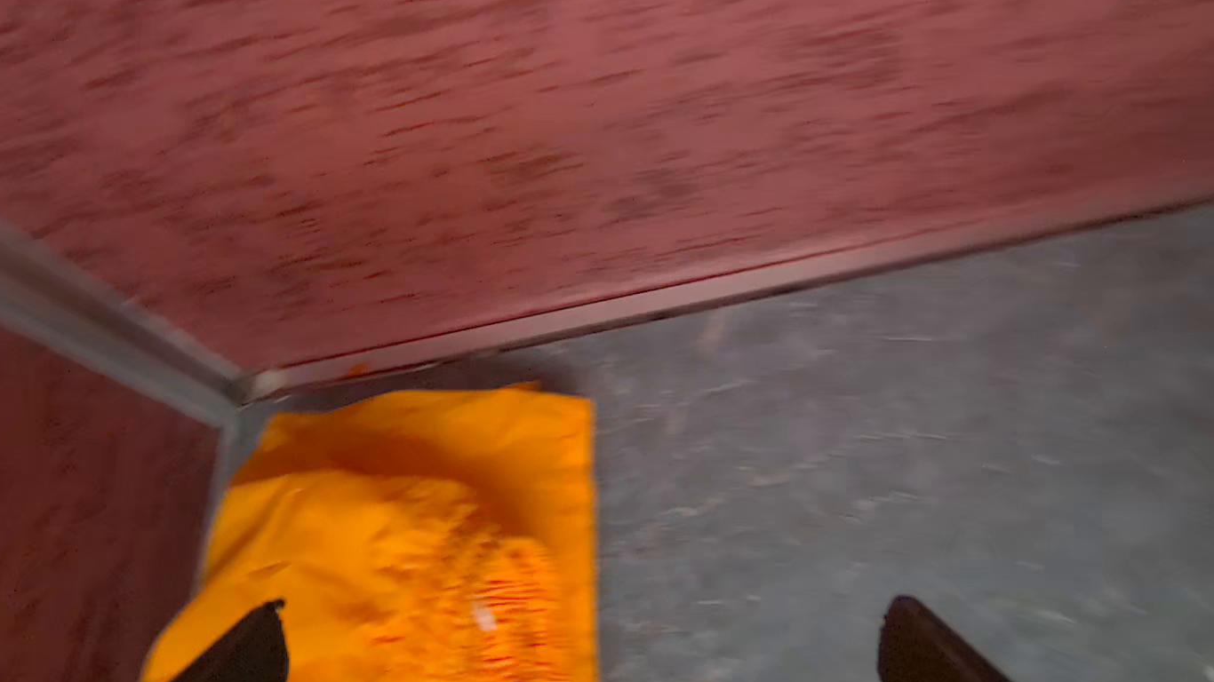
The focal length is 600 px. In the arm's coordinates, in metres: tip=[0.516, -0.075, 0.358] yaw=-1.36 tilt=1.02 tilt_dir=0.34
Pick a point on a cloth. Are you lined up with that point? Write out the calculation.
Cloth: at (409, 509)
Spot straight below the gripper: (686, 666)
Offset right in the image ≈ -0.148 m
Offset up in the image ≈ 0.075 m
Image right, in the arm's axes = (cos(yaw), sin(yaw)) = (cos(-1.36), sin(-1.36)) = (0.209, -0.978)
Image up, in the arm's axes = (-sin(yaw), cos(yaw)) = (0.978, 0.209)
Move = offset right × image right + offset up × image up = -0.148 × (0.209, -0.978) + 0.075 × (0.978, 0.209) = (0.042, 0.160) m
Target = tip + move = (0.516, -0.075) + (0.042, 0.160) = (0.558, 0.085) m
Distance to move = √(0.042² + 0.160²) = 0.165 m
Lined up (within 0.02 m)? 0.165 ≥ 0.02, so no
